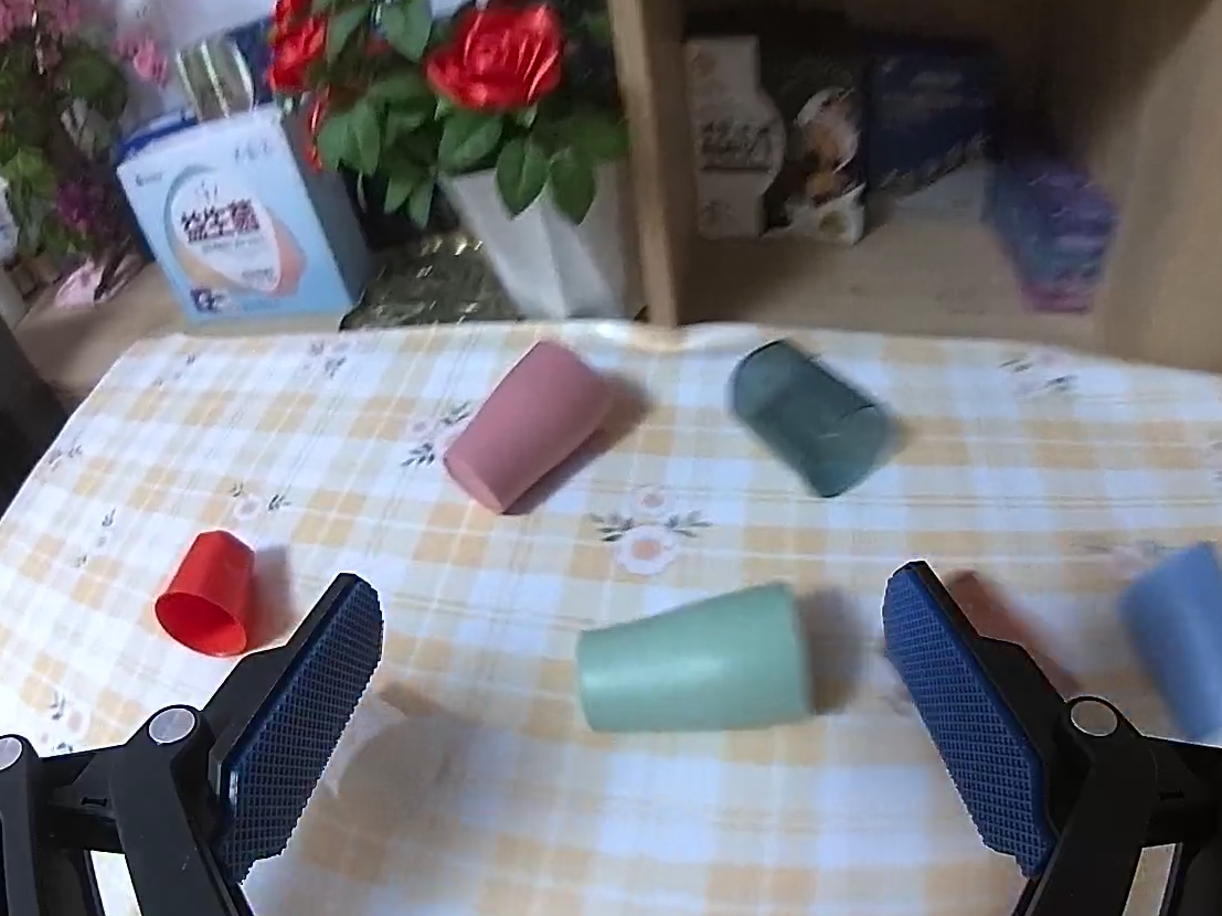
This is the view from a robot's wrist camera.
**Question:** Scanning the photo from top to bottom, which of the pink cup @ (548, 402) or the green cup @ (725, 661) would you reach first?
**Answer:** the pink cup

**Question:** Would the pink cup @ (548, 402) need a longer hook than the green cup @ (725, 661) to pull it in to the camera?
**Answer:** yes

